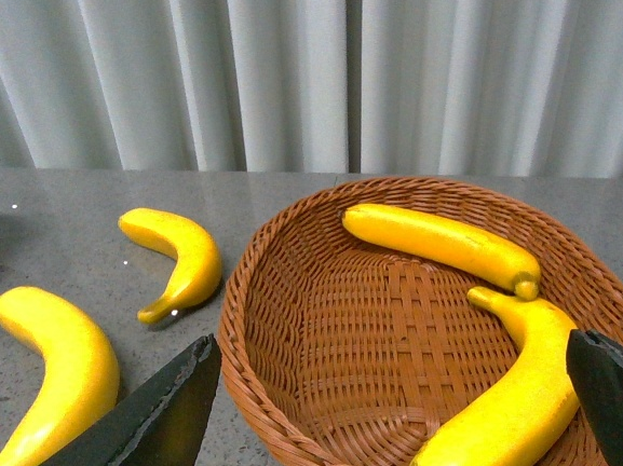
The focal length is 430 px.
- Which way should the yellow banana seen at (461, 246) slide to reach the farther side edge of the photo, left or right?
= left
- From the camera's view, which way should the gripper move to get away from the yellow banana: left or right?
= left
